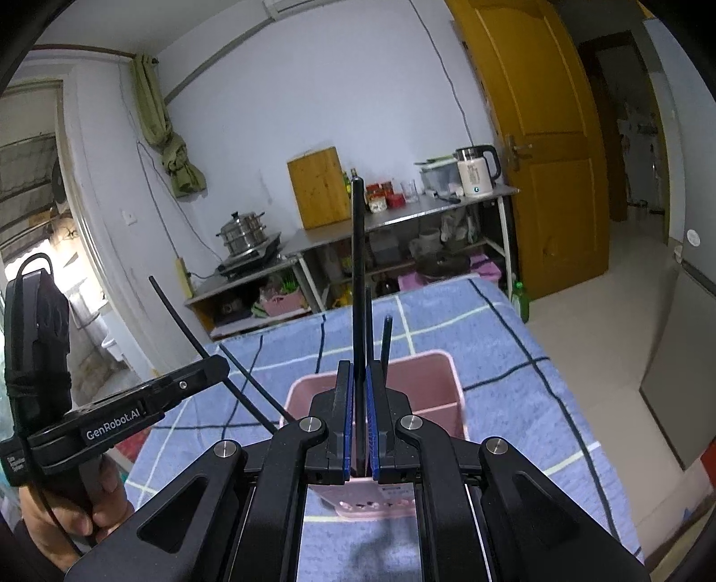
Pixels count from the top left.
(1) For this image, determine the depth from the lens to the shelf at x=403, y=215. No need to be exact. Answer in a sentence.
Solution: From the lens, the shelf at x=403, y=215 is about 121 centimetres away.
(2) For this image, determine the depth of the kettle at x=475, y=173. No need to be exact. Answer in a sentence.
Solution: From the lens, the kettle at x=475, y=173 is about 104 centimetres away.
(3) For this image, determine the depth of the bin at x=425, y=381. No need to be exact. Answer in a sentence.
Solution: From the lens, the bin at x=425, y=381 is about 24 centimetres away.
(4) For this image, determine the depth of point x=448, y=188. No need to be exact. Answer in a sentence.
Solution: From the lens, point x=448, y=188 is about 130 centimetres away.
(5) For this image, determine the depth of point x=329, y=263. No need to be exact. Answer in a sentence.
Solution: From the lens, point x=329, y=263 is about 158 centimetres away.
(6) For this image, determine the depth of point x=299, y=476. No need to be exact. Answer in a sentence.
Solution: From the lens, point x=299, y=476 is about 6 centimetres away.
